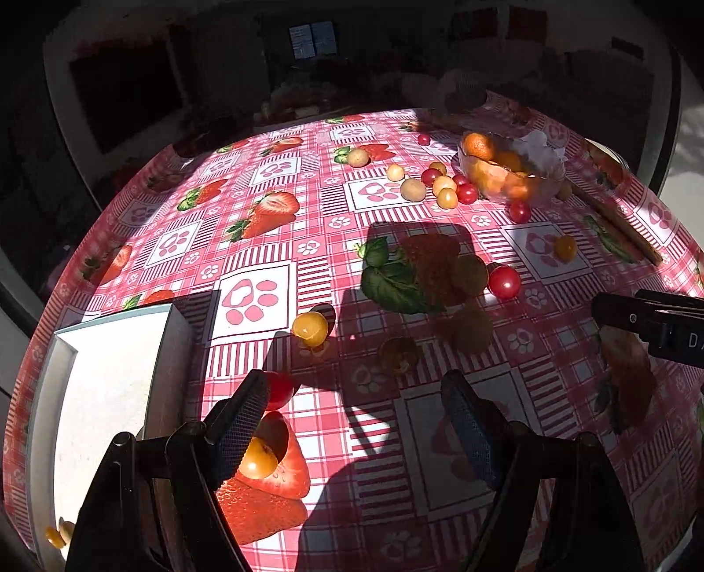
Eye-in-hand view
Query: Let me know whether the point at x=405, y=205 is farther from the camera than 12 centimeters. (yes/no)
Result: yes
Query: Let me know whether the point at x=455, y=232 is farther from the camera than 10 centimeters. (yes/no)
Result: yes
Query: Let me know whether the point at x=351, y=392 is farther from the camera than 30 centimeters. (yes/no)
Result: no
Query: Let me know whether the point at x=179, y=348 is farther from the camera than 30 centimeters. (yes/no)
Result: no
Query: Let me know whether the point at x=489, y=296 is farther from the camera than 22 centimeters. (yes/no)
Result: no
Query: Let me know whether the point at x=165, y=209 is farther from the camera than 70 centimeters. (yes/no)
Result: no
